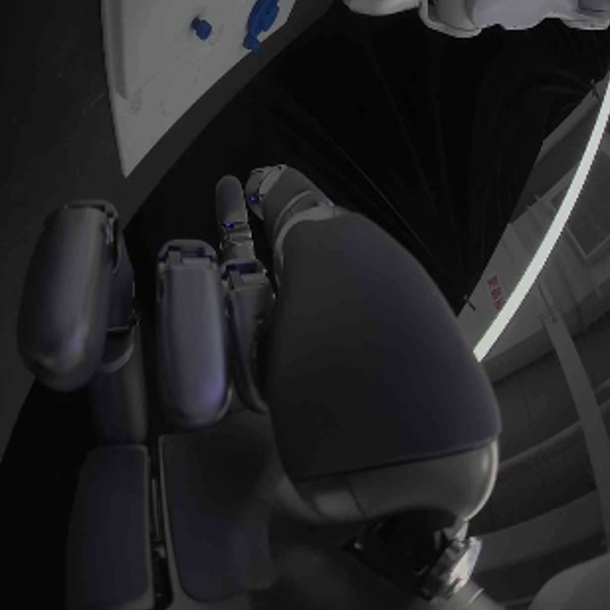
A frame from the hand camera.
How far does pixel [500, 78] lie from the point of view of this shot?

28.3 in

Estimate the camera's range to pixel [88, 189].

6.9 in

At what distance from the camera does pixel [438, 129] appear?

31.3 in

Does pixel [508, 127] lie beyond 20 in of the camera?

Yes

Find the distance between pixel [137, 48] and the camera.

4.3 in

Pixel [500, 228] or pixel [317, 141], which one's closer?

Pixel [317, 141]

